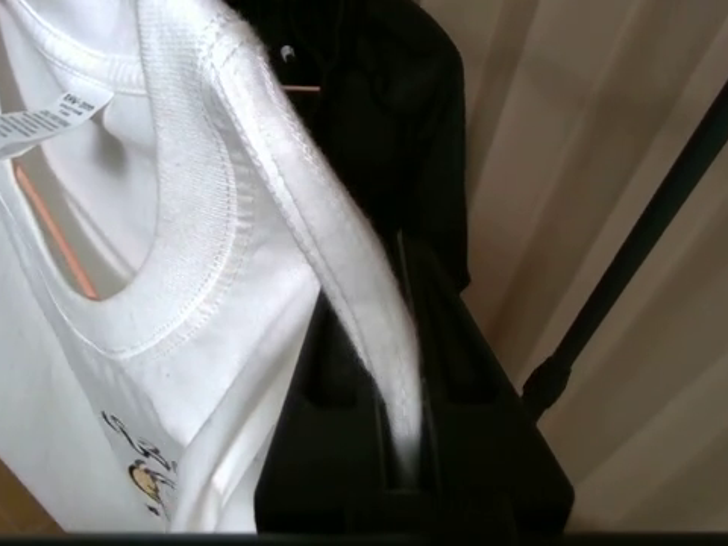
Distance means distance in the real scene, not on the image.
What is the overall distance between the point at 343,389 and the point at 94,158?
0.176 metres

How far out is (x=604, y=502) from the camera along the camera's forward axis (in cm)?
111.3

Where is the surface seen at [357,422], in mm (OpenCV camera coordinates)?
(-1, 24, 79)

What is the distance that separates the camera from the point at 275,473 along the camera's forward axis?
0.072m

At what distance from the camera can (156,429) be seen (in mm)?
199

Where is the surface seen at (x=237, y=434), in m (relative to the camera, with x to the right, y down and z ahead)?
(-0.043, 0.055, 0.164)

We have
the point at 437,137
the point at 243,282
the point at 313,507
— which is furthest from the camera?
the point at 437,137

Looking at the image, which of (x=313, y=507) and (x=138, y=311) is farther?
(x=138, y=311)

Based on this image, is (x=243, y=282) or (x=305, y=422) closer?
(x=305, y=422)

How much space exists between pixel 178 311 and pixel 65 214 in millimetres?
94

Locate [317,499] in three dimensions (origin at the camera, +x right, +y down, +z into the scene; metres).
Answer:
(-0.007, 0.032, 0.069)

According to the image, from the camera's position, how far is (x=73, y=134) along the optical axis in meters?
0.201

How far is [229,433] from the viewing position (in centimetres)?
16.5

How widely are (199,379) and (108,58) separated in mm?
128

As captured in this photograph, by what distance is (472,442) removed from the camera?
7.5cm

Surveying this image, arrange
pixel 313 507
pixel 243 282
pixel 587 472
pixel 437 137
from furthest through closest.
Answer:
pixel 587 472 → pixel 437 137 → pixel 243 282 → pixel 313 507

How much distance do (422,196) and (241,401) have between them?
2.257 feet

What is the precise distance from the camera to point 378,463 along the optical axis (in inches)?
2.90

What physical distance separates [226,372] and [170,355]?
0.083 feet

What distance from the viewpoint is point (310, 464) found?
7.3cm

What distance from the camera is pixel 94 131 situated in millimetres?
200

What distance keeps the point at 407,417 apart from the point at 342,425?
0.011 metres
